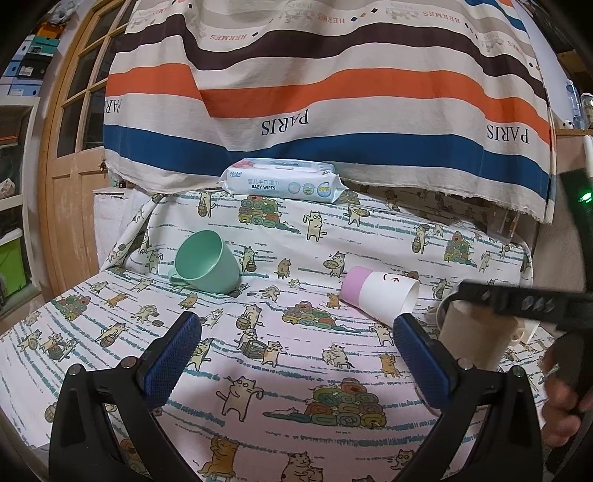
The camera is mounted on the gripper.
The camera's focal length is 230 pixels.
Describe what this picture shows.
A gripper with two dark blue pads faces a cat-patterned cloth holding a green cup, a pink-and-white cup and a pack of baby wipes, with a striped cloth hanging behind and a hand holding a black device at the right.

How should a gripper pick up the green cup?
Grip it gently by the rim or handle.

In this picture, how far from the camera is pixel 305,421? Measure in centimeters. Leave out the unit.
16

closer one? the hanging striped cloth at 334,92 / the pink-and-white cup at 378,296
pink-and-white cup

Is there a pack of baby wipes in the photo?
Yes, there is.

